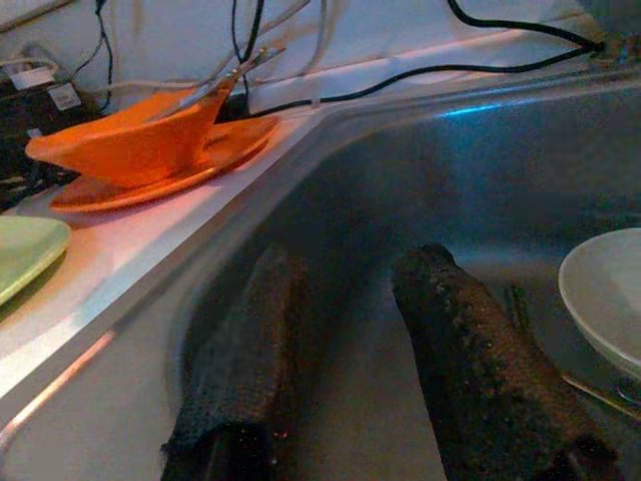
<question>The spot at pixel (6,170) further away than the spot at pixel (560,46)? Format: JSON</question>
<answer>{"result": true}</answer>
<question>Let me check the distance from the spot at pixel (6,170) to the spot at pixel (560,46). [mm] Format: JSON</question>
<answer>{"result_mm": 623}</answer>
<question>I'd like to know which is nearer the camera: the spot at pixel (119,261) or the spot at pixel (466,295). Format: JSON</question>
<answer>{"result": "spot at pixel (466,295)"}</answer>
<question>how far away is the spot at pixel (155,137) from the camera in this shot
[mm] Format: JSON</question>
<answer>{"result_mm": 318}</answer>
